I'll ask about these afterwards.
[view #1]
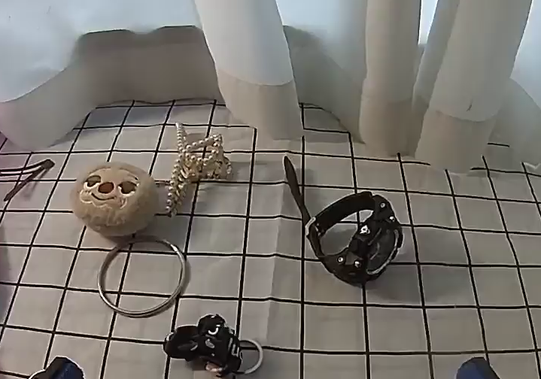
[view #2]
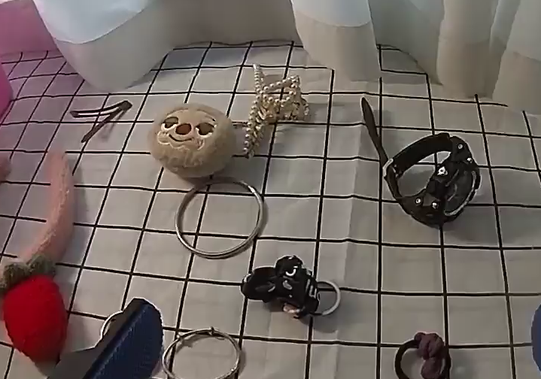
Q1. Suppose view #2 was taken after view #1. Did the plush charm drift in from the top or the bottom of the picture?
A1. the bottom

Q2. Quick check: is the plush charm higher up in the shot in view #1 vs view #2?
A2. no

